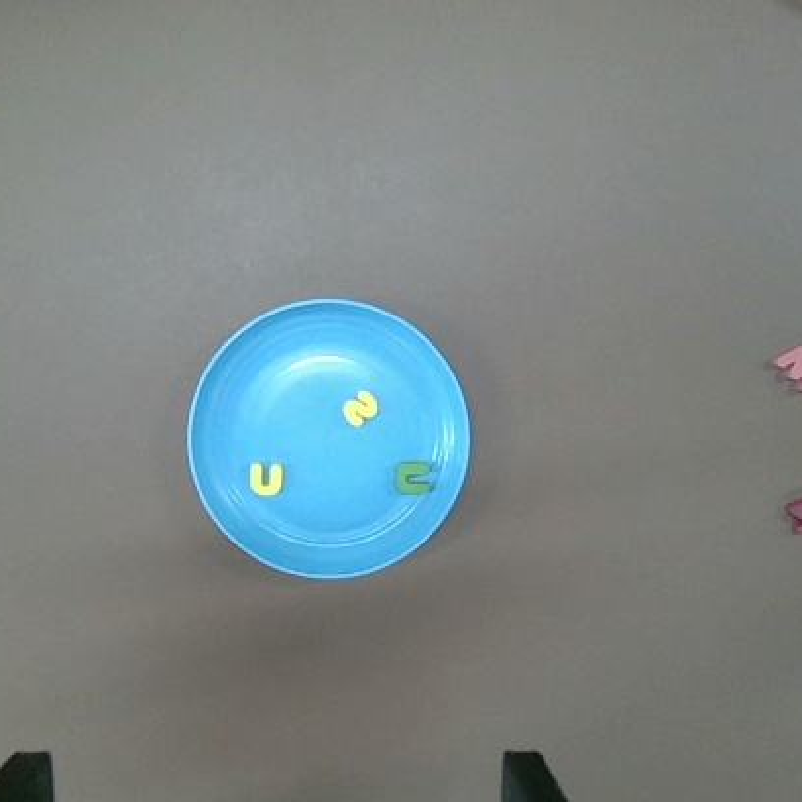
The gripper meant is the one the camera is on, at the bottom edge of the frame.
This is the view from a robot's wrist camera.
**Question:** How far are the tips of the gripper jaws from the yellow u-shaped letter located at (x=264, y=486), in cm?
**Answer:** 39.5 centimeters

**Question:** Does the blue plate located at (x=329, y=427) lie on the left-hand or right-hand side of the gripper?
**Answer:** Right

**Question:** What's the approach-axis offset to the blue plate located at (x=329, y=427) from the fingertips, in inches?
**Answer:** 15.5 inches

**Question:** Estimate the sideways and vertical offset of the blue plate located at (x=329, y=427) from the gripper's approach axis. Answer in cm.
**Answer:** Right 1.0 centimeters; up 6.6 centimeters

